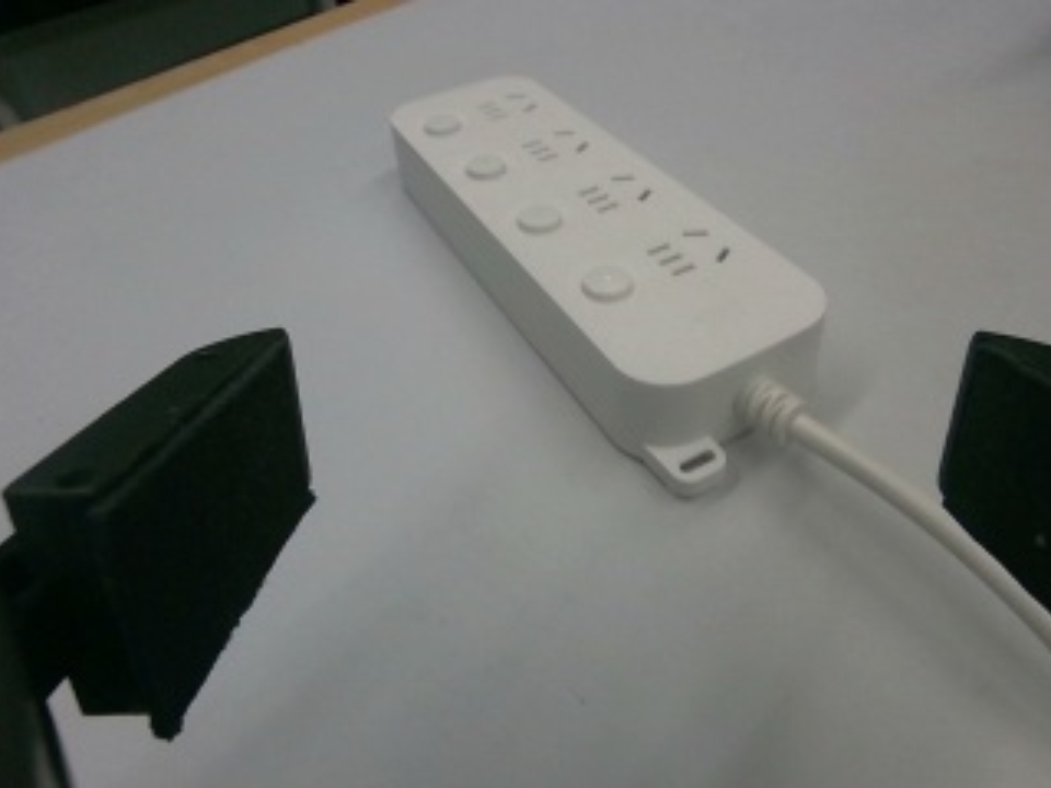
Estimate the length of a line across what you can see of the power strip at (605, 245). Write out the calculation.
Real size ~ 7.5 cm
Edges: (522, 332), (670, 178)
Size in the image = sqrt((670 - 522)**2 + (332 - 178)**2) = 214 px
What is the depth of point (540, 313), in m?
0.219
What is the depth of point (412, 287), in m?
0.266
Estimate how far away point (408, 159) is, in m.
0.289
